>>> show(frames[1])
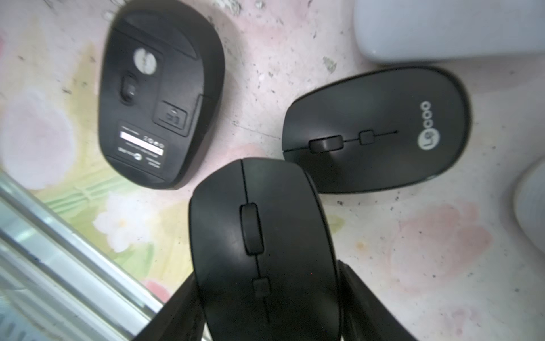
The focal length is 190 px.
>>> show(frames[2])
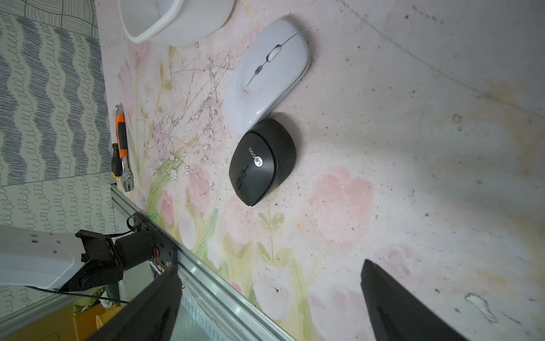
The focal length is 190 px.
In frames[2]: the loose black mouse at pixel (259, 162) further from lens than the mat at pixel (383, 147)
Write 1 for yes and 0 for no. 1
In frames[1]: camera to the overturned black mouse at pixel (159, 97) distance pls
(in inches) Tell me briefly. Its depth is about 3.8 inches.
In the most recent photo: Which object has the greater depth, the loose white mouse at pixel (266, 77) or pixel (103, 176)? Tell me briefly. The more distant is pixel (103, 176).
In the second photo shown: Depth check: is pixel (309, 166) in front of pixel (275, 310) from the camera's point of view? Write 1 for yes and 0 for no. 1
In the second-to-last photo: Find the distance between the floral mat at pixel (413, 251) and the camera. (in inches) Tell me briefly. Depth: 5.1 inches.
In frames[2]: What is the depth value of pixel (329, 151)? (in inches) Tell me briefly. Pixel (329, 151) sits about 6.7 inches away.
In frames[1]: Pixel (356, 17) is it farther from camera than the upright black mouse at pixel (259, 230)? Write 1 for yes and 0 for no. 1
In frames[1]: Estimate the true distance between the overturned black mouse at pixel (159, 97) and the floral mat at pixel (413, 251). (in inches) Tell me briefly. Estimated: 7.1 inches.
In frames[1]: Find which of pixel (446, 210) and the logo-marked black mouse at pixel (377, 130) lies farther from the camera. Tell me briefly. Farther: pixel (446, 210)
